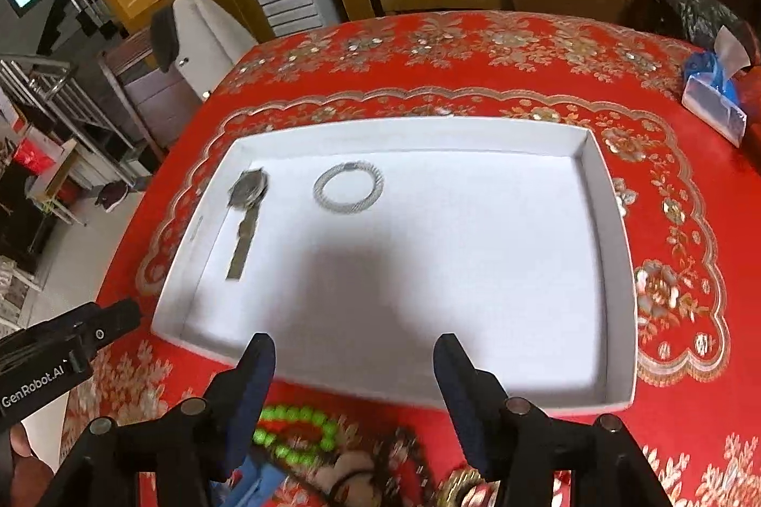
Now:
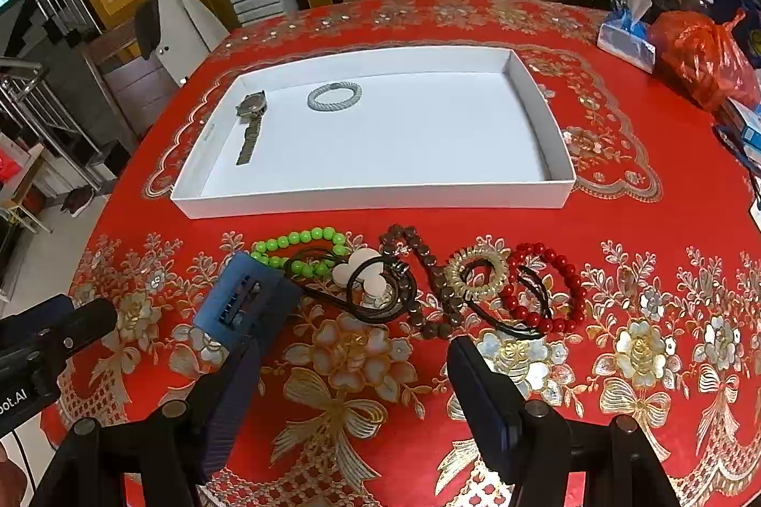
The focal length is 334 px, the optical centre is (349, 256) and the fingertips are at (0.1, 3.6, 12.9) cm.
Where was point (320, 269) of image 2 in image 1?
[305, 462]
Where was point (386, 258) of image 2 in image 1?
[378, 468]
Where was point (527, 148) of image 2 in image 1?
[588, 303]
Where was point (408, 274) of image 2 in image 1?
[397, 492]
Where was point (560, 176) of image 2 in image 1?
[617, 372]
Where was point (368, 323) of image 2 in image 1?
out of view
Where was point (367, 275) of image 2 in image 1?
[353, 483]
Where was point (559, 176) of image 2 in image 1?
[616, 372]
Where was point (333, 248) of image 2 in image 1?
[322, 439]
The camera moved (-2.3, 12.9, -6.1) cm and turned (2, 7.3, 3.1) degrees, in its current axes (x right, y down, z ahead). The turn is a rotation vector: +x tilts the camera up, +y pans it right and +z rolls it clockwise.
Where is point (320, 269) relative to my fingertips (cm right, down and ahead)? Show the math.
In image 1: (305, 462)
Lens distortion: too large to triangulate
Estimated depth: about 23.2 cm
Right of the camera = (x - centre x) * depth / focal length = (320 - 349) * 23.2 / 334 = -2.0 cm
Down from the camera = (y - centre y) * depth / focal length = (269 - 256) * 23.2 / 334 = 0.9 cm
From the fingertips = (right, down, depth) - fingertips = (-2.0, 0.9, 23.2) - (0.1, 3.6, 12.9) = (-2.1, -2.7, 10.3) cm
Between the fingers? no
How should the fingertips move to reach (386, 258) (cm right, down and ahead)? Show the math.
In image 1: (378, 468)
Lens distortion: too large to triangulate
Estimated depth: about 22.3 cm
Right of the camera = (x - centre x) * depth / focal length = (386 - 349) * 22.3 / 334 = 2.5 cm
Down from the camera = (y - centre y) * depth / focal length = (258 - 256) * 22.3 / 334 = 0.1 cm
From the fingertips = (right, down, depth) - fingertips = (2.5, 0.1, 22.3) - (0.1, 3.6, 12.9) = (2.4, -3.5, 9.4) cm
Between the fingers? no
